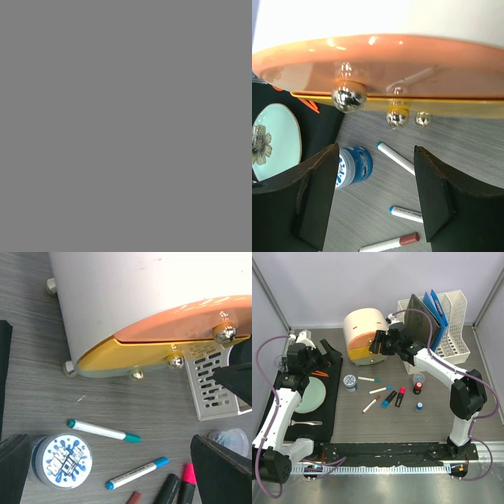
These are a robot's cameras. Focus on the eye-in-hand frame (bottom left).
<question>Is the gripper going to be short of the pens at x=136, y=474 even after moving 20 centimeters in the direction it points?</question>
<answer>No.</answer>
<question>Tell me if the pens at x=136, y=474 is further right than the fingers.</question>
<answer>Yes.</answer>
